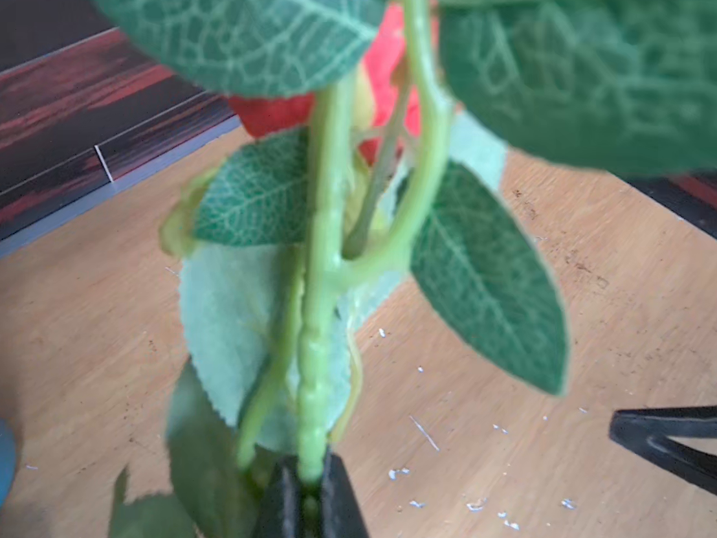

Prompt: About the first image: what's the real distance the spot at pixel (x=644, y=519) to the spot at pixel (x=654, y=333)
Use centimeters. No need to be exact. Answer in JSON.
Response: {"result_cm": 16}

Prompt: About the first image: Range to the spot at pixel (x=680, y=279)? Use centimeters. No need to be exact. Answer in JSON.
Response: {"result_cm": 50}

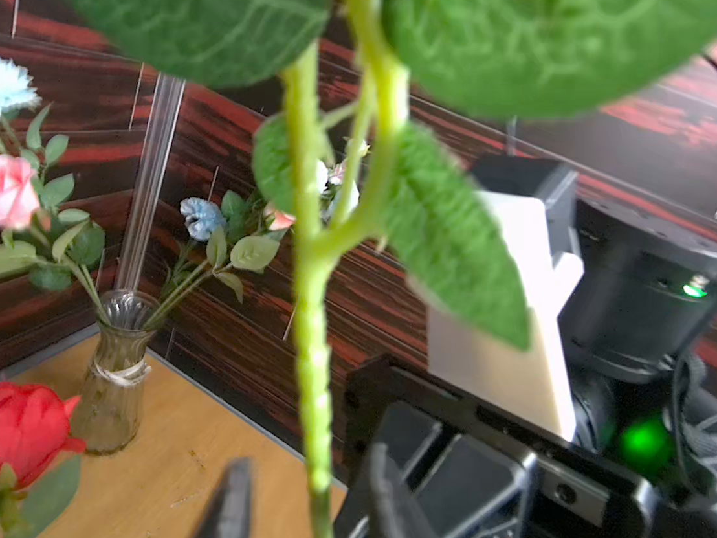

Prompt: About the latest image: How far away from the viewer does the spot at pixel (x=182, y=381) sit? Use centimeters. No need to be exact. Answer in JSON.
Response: {"result_cm": 79}

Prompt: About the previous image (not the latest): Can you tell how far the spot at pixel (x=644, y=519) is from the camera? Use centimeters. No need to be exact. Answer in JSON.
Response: {"result_cm": 38}

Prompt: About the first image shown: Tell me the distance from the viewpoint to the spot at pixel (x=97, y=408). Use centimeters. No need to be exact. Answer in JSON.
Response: {"result_cm": 34}

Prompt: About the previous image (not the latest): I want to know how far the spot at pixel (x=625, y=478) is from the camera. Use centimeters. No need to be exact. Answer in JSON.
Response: {"result_cm": 39}

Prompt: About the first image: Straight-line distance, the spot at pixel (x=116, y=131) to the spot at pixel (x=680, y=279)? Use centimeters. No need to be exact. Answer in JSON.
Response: {"result_cm": 61}

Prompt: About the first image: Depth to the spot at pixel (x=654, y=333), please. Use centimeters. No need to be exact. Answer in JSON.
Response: {"result_cm": 46}

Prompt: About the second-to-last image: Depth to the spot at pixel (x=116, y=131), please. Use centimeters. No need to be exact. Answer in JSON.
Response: {"result_cm": 43}

